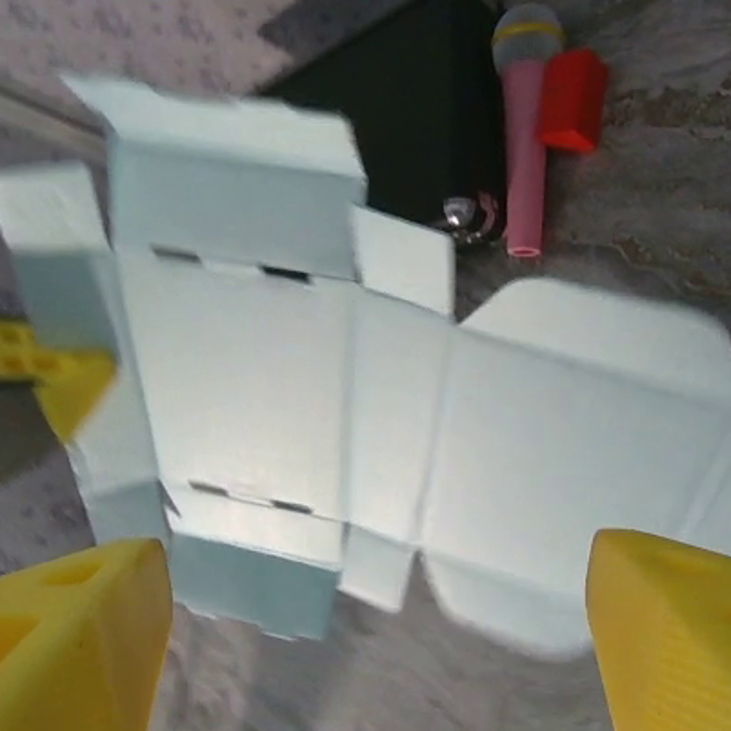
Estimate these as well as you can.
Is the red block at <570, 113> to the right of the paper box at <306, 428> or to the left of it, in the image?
right

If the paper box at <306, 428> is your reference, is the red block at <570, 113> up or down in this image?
up

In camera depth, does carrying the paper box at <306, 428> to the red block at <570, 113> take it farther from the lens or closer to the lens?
farther

